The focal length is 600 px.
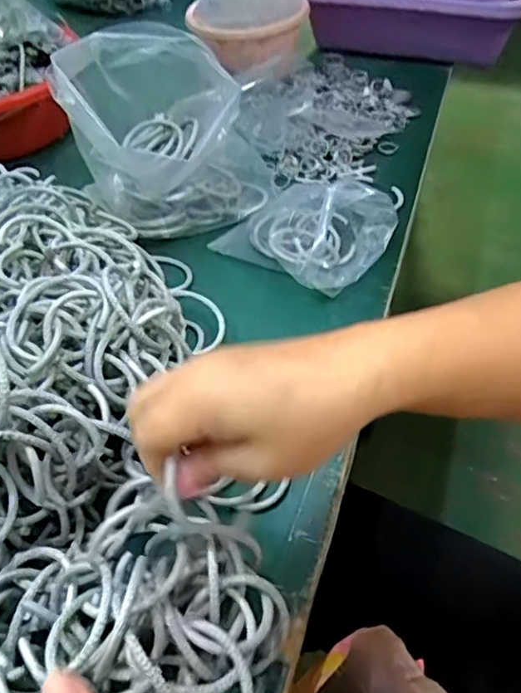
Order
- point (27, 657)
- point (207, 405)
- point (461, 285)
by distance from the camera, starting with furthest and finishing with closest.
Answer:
point (461, 285), point (27, 657), point (207, 405)

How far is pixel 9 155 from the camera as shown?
712mm

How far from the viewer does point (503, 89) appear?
184.8cm

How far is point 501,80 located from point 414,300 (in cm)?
79.8

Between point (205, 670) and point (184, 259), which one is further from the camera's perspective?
point (184, 259)

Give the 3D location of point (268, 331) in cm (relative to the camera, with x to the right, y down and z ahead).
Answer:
(0.7, -1.2, 49.3)

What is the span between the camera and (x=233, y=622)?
0.982 feet

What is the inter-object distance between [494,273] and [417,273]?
204mm

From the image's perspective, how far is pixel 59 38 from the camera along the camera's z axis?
0.713 meters

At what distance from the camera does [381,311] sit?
513 millimetres

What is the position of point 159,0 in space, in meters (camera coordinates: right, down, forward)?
(-0.163, -0.561, 0.974)

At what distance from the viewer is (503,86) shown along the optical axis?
6.060 feet

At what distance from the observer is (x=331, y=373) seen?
0.253 metres

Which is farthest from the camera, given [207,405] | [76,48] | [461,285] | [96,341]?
[461,285]

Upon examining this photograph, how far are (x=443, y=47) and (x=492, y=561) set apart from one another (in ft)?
1.932

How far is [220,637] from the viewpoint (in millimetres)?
277

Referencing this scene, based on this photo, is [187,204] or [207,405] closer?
[207,405]

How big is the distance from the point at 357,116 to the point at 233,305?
32.0 centimetres

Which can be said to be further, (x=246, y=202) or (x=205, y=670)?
(x=246, y=202)

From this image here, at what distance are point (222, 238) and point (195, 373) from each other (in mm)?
335

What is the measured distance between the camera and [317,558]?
367 millimetres

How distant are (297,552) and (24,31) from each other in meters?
0.642

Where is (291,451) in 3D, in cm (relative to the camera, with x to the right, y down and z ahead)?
(1.3, 4.5, 25.4)
